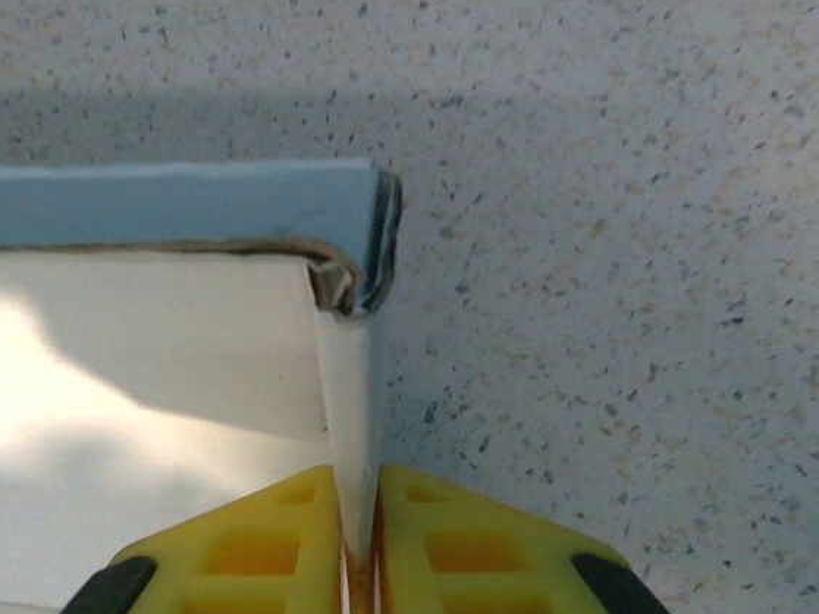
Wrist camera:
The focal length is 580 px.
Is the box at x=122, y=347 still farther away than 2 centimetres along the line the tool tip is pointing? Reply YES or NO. YES
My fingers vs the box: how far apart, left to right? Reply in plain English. 5 centimetres to the left, more or less.
